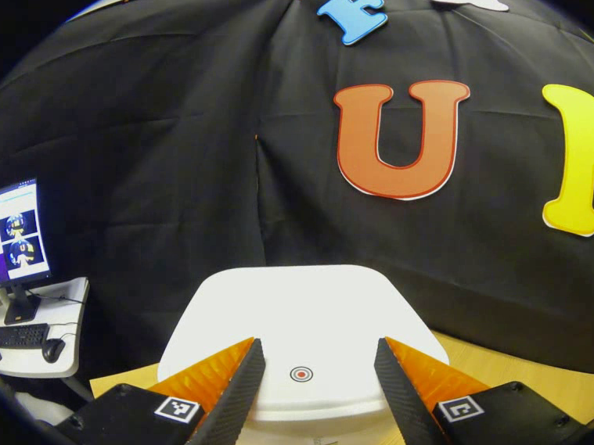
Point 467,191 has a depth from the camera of 36.3 cm.
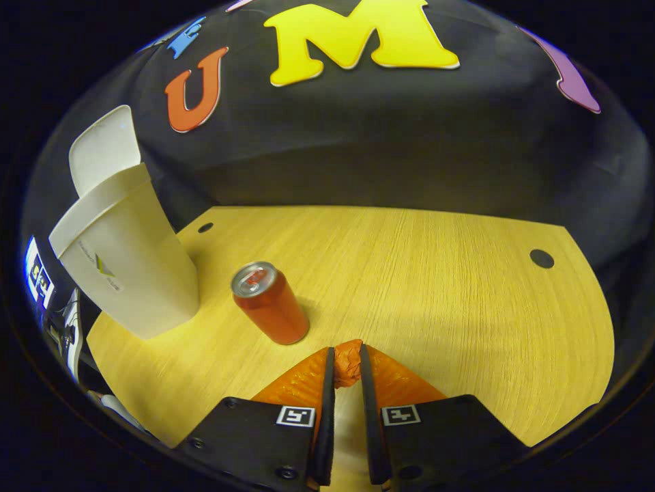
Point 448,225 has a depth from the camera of 40.5 cm.
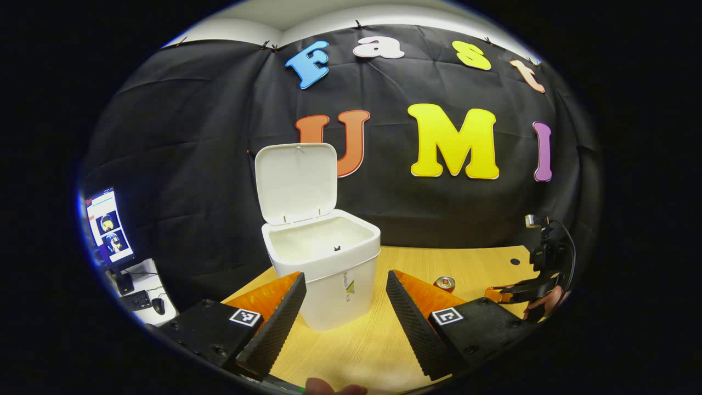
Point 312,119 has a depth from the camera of 63.3 cm.
